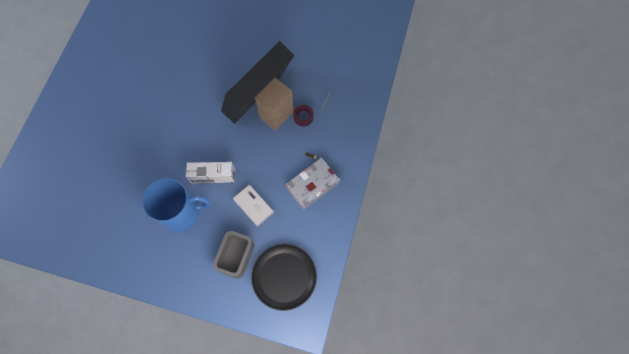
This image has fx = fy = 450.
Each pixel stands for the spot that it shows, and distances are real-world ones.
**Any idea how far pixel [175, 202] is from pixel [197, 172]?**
about 9 centimeters

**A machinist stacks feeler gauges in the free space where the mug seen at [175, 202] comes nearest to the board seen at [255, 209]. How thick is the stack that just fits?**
about 5 centimeters

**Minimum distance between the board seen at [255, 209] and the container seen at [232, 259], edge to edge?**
about 3 centimeters

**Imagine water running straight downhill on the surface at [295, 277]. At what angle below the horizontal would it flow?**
about 0°

